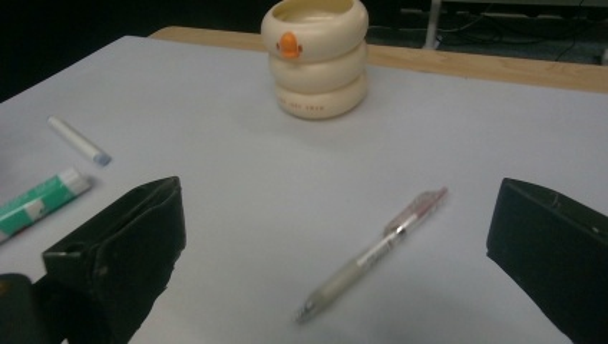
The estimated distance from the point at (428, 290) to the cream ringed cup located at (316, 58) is 205 mm.
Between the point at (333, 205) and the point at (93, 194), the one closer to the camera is the point at (333, 205).
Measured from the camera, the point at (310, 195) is 264 mm away.
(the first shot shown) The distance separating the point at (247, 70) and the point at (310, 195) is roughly 246 mm.
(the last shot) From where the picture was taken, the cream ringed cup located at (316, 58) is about 277 mm away.
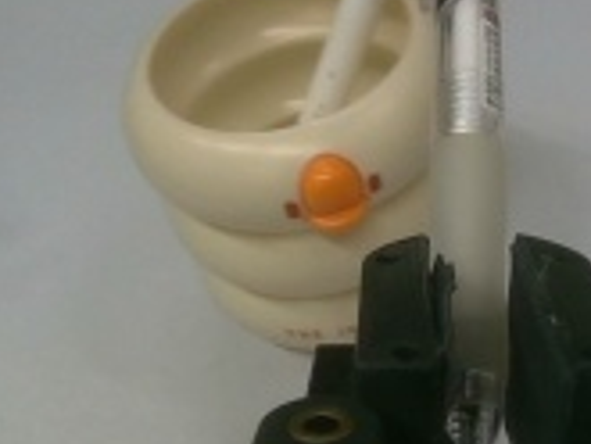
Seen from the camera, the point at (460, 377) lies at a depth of 87 mm.
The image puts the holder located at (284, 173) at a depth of 202 mm.
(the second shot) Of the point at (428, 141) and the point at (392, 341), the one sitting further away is the point at (428, 141).
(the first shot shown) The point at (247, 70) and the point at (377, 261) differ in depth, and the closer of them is the point at (377, 261).
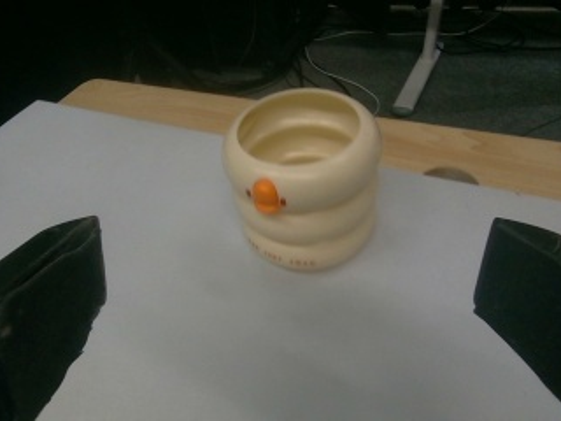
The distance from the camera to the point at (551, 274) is 73 mm.
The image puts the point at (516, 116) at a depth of 1367 mm.
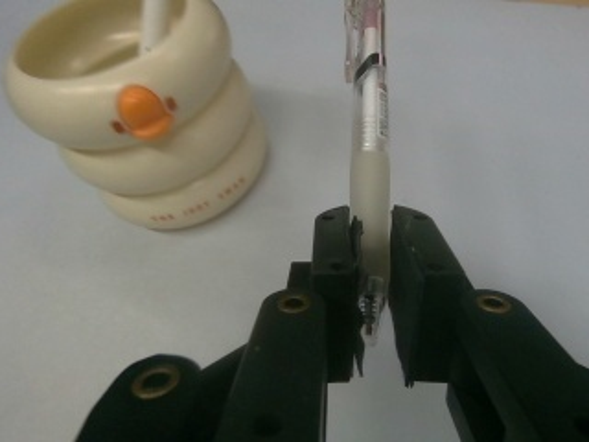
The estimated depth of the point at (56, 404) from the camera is 197 mm.
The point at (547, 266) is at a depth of 182 mm.
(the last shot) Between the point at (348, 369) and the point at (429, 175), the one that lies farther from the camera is the point at (429, 175).
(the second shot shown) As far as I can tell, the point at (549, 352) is 76 mm from the camera.
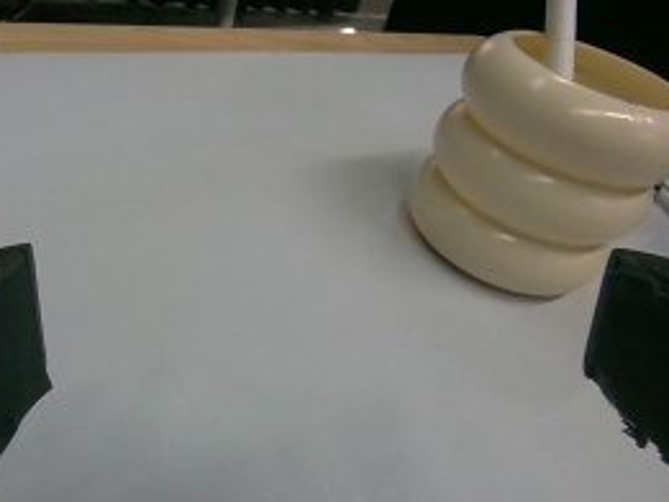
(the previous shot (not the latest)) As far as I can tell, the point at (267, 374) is 57 mm from the camera.
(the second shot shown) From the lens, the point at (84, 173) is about 365 mm away.
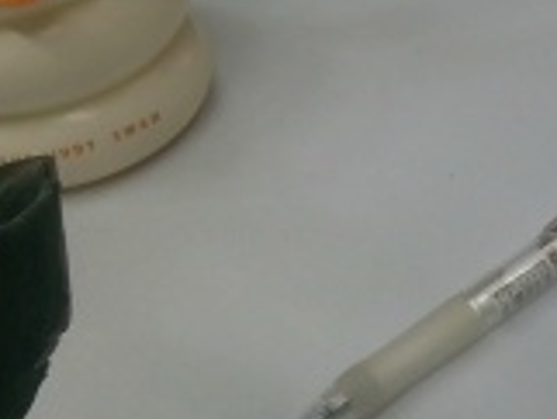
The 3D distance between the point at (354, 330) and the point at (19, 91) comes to 123 mm.
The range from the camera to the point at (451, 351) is 186 mm.
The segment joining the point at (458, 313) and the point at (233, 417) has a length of 61 mm.
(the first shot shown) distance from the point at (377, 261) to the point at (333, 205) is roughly 58 mm
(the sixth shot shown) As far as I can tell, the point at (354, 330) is 202 mm from the camera.
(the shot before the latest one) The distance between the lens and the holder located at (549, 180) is 245 mm.
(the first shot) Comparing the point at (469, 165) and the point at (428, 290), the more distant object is the point at (469, 165).
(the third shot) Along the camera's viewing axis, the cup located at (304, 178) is 217 mm out.
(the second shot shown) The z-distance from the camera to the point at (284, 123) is 304 mm.
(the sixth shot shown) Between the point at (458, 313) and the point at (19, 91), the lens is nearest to the point at (458, 313).
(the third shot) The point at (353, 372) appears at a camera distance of 236 mm.
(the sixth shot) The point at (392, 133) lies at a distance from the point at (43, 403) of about 137 mm.
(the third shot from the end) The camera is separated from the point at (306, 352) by 61 mm.
